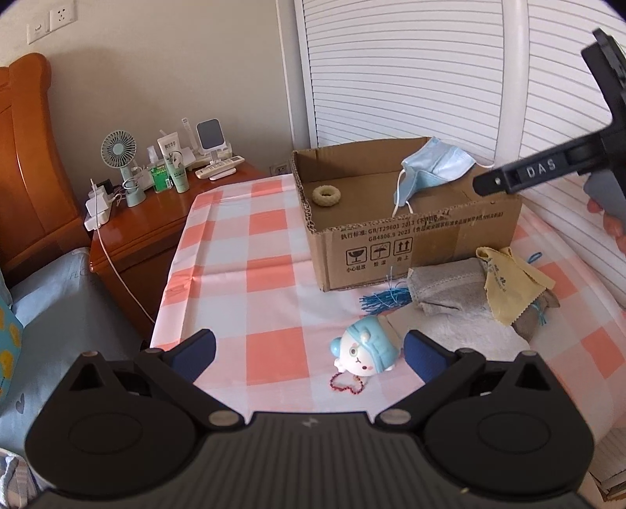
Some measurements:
what depth is the surface at (236, 151) at
=> ~99.0 cm
Camera distance of the surface at (216, 28)?
=> ~68.9 cm
Which is nearer in depth, the surface at (287, 342) or the surface at (276, 147)?
=> The surface at (287, 342)
How far off is the surface at (494, 281) from whoever took this picture?
=> ~24.7 cm
